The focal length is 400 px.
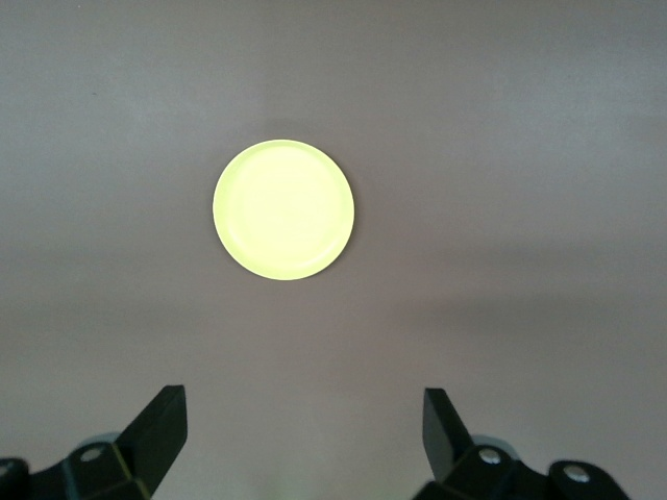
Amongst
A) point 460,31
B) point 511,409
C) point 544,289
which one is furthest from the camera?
point 511,409

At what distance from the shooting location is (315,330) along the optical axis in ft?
1.892

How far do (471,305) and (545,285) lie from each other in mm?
105

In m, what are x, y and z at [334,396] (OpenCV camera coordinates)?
(-0.003, 0.214, 0.596)

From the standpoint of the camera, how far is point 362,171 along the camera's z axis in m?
0.530

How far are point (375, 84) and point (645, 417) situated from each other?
617 mm

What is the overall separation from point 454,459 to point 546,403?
576 mm

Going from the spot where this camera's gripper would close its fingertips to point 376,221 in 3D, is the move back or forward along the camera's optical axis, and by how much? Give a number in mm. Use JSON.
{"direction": "forward", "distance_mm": 379}

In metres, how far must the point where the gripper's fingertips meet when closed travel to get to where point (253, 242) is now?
0.405

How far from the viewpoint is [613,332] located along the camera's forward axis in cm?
56.6

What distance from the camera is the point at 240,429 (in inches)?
24.10

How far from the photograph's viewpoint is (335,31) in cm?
49.6

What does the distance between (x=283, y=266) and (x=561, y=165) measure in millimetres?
389

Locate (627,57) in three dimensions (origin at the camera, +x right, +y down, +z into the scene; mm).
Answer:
(361, -240, 495)

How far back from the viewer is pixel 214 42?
0.501 m

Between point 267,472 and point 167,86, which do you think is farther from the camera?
point 267,472

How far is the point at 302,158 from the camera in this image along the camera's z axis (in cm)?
52.2

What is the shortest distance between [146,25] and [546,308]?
0.647m

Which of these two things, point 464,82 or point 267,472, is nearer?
point 464,82

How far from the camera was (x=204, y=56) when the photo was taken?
0.505m

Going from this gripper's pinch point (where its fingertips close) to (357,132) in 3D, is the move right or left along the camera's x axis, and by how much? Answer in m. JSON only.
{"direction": "right", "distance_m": 0.039}

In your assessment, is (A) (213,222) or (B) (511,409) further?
(B) (511,409)

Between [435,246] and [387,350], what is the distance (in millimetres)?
164

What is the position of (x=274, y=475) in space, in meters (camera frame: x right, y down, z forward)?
(-0.096, 0.351, 0.628)

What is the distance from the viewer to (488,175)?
527 mm

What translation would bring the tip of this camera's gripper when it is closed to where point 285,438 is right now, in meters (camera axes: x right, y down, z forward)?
(-0.067, 0.225, 0.449)

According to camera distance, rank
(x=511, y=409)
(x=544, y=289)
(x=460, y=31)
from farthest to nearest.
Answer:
1. (x=511, y=409)
2. (x=544, y=289)
3. (x=460, y=31)
